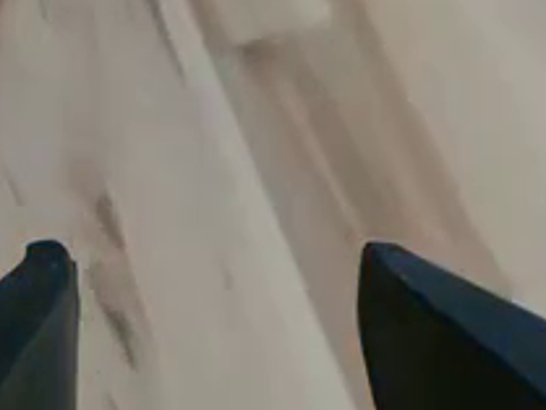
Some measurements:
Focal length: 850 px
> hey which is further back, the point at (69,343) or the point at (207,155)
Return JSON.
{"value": "point at (207,155)"}
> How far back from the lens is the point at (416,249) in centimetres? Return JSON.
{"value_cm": 24.9}
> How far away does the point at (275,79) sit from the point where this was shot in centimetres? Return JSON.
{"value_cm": 26.9}
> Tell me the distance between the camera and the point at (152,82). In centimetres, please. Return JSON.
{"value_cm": 26.6}
